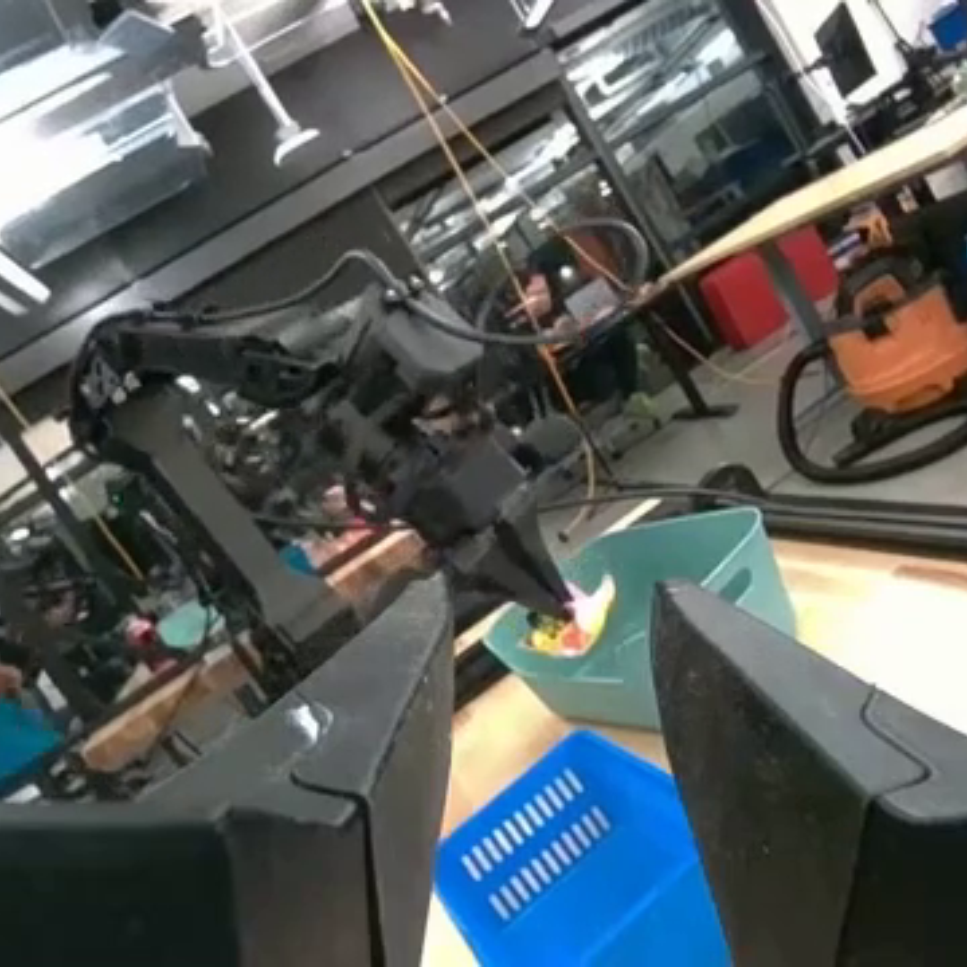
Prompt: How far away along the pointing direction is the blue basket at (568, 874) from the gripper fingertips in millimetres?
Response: 259 mm.

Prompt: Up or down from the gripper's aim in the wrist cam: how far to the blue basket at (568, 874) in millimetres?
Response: Roughly 300 mm down.

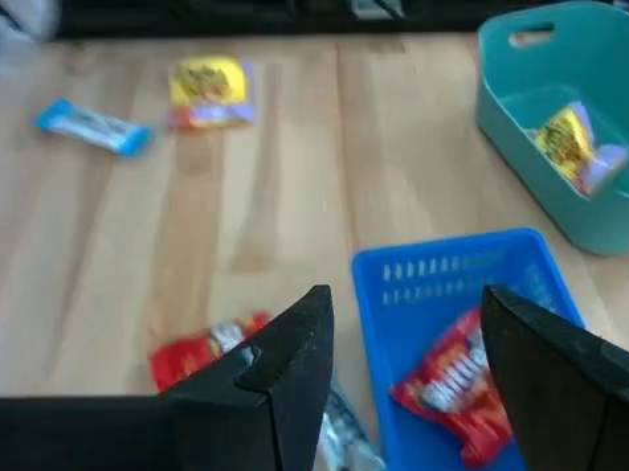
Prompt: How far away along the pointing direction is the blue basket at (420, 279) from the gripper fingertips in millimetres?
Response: 142 mm.

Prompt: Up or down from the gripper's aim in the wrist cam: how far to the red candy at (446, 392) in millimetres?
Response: Roughly 112 mm down.

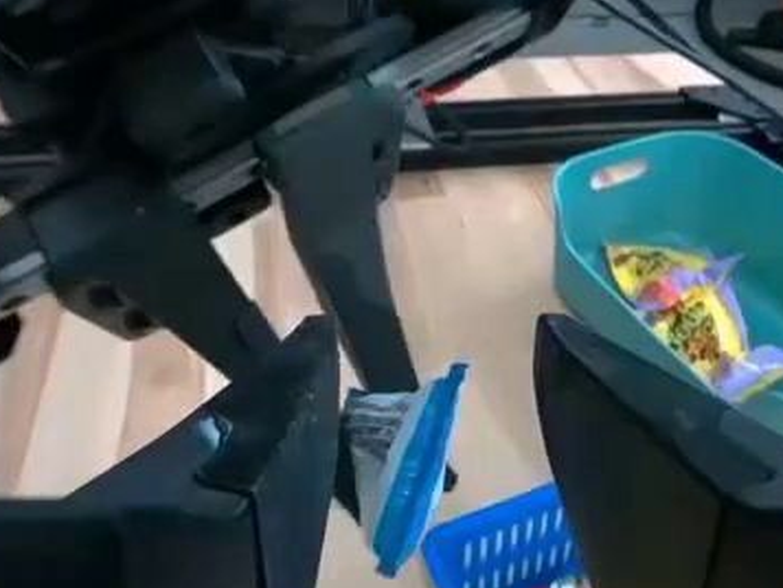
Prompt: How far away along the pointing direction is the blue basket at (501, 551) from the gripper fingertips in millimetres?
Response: 129 mm.

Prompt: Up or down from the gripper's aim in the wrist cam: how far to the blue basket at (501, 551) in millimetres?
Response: Roughly 167 mm down.

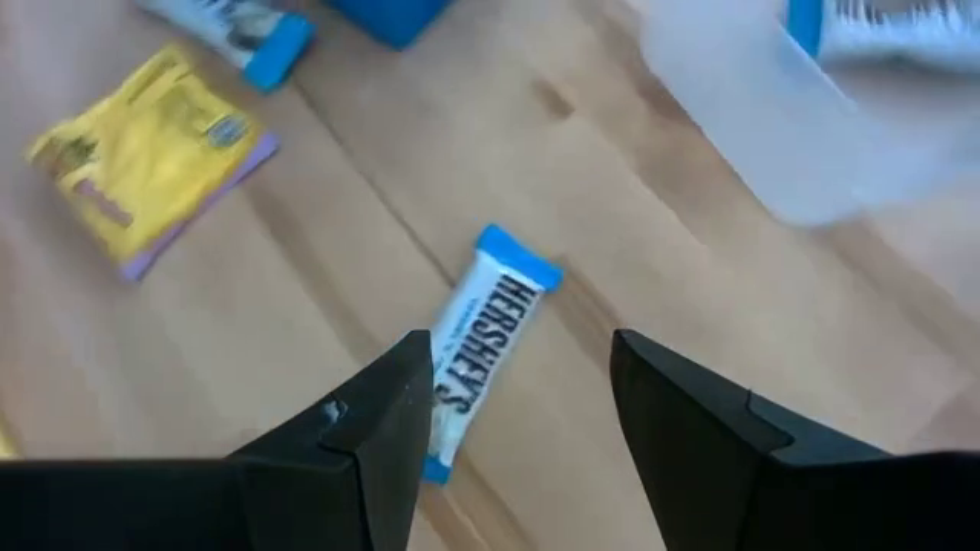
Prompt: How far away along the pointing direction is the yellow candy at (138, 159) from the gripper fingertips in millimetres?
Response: 96 mm.

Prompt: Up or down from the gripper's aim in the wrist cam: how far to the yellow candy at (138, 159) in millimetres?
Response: Roughly 29 mm up.

